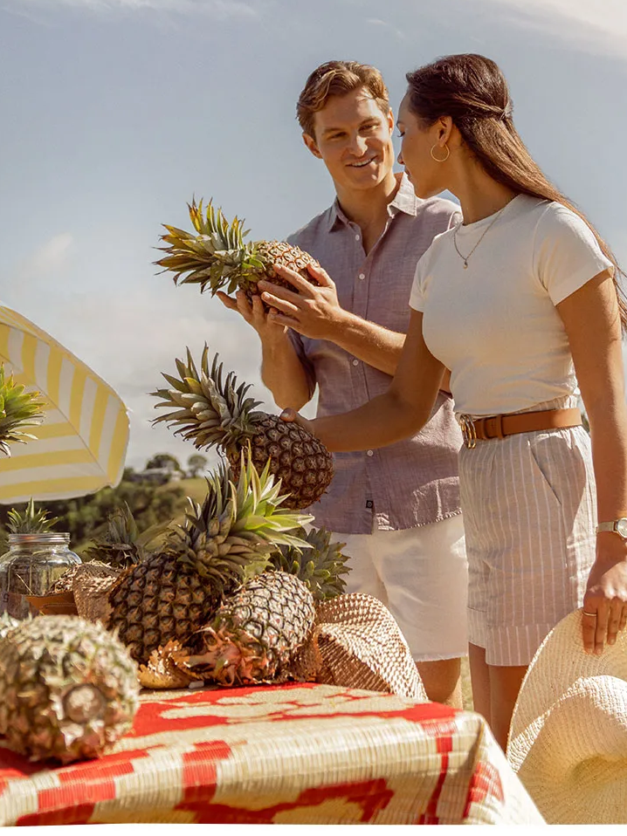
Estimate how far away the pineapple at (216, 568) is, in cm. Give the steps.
Edge pixels: (107, 626), (279, 488)
Physical size: about 31.6 cm
Size in the image = sqrt((279 - 107)^2 + (626 - 488)^2) = 221 px
Focal length: about 1150 px
Distance = focal length * physical size / size in the image = 1150 * 31.6 / 221 = 164.4 cm
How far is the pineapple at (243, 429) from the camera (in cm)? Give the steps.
Edge pixels: (162, 373), (316, 502)
Physical size: about 35.4 cm
Size in the image = sqrt((316 - 162)^2 + (502 - 373)^2) = 201 px
Distance = focal length * physical size / size in the image = 1150 * 35.4 / 201 = 202.5 cm
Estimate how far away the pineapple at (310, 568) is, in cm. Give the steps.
Edge pixels: (279, 549), (342, 594)
Physical size: about 13.6 cm
Size in the image = sqrt((342 - 279)^2 + (594 - 549)^2) = 77 px
Distance = focal length * physical size / size in the image = 1150 * 13.6 / 77 = 203.1 cm
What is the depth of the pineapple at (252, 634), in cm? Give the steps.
Edge pixels: (300, 579), (205, 681)
Physical size: about 19.6 cm
Size in the image = sqrt((300 - 205)^2 + (681 - 579)^2) = 139 px
Distance = focal length * physical size / size in the image = 1150 * 19.6 / 139 = 162.2 cm
